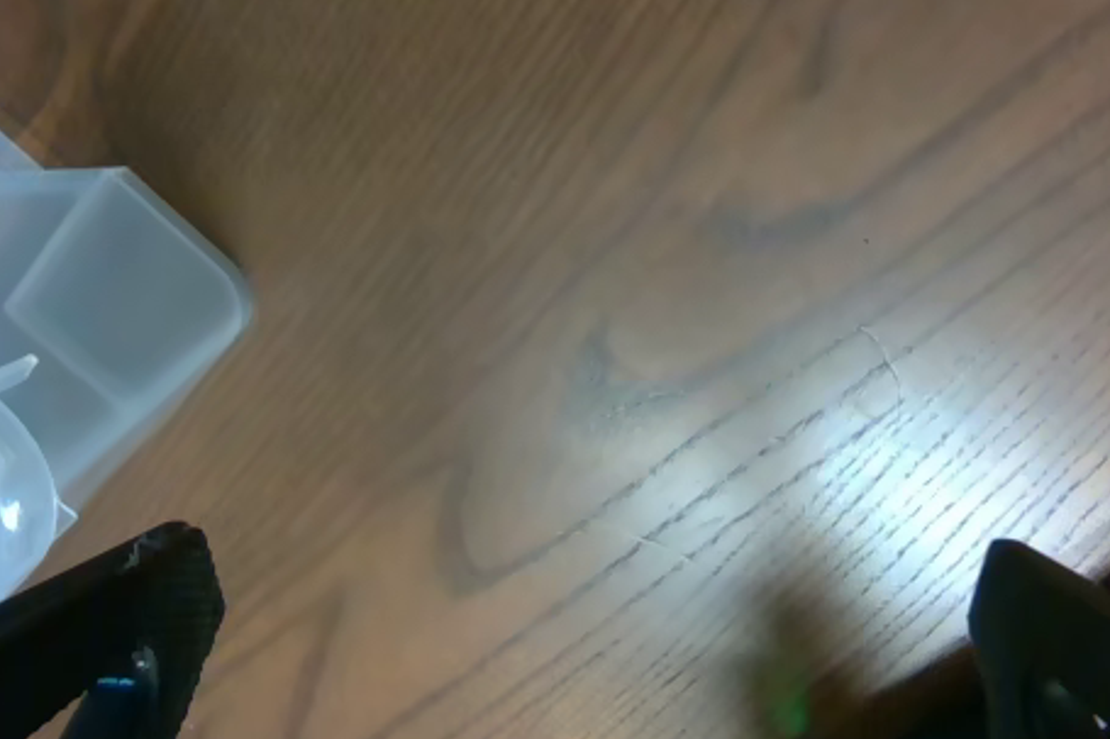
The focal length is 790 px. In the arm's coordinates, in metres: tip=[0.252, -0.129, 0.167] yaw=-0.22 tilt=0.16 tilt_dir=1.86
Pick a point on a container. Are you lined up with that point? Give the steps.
Container: at (30, 308)
Where the gripper would land: (629, 264)
Offset right in the image: about -0.222 m
Offset up in the image: about -0.022 m
Image right, in the arm's axes = (cos(yaw), sin(yaw)) = (cos(-0.22), sin(-0.22)) = (0.976, -0.218)
Image up, in the arm's axes = (-sin(yaw), cos(yaw)) = (0.218, 0.976)
Move = offset right * image right + offset up * image up = -0.222 * (0.976, -0.218) + (-0.022) * (0.218, 0.976) = (-0.221, 0.027) m
New position = tip + move = (0.252, -0.129) + (-0.221, 0.027) = (0.031, -0.102) m
Length of the move = sqrt((-0.221)^2 + 0.027^2) = 0.223 m
Lined up (within 0.02 m)? 0.223 >= 0.02, so no
